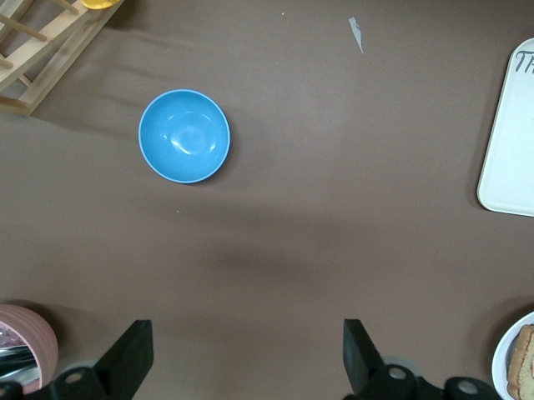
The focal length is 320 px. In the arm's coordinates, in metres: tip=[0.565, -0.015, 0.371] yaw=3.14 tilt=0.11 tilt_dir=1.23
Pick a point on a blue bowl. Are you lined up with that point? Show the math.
Blue bowl: pixel (184, 131)
Spot straight below the gripper: (272, 197)
Gap right in the image ≈ -0.134 m
Gap up in the image ≈ 0.109 m
Image right, in the arm's axes = (cos(yaw), sin(yaw)) = (cos(3.14), sin(3.14)) = (-1.000, 0.002)
Image up, in the arm's axes = (-sin(yaw), cos(yaw)) = (-0.002, -1.000)
Move = gap right × image right + gap up × image up = -0.134 × (-1.000, 0.002) + 0.109 × (-0.002, -1.000) = (0.134, -0.109) m
Target = tip + move = (0.565, -0.015) + (0.134, -0.109) = (0.699, -0.124) m
Length of the move = √(0.134² + (-0.109)²) = 0.173 m
Lined up (within 0.02 m)? 0.173 ≥ 0.02, so no
